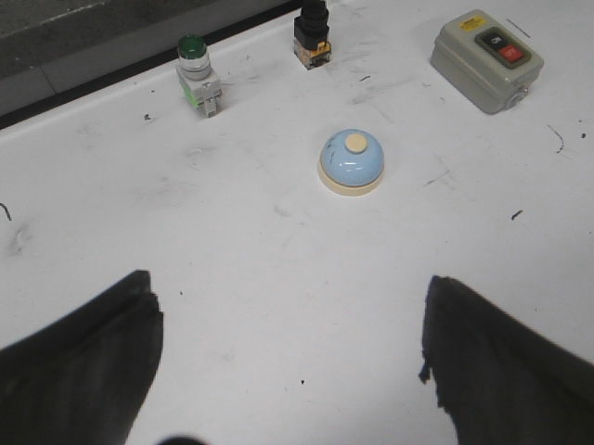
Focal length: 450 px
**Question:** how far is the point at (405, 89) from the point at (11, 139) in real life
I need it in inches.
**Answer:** 15.8 in

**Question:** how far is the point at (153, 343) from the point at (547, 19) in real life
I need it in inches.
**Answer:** 24.4 in

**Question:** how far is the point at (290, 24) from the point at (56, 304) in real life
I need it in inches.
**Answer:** 15.2 in

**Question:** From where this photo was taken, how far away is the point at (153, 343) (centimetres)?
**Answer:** 10.2 cm

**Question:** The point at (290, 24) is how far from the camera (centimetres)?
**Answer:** 53.8 cm

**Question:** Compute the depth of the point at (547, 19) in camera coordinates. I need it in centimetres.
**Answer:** 55.7 cm

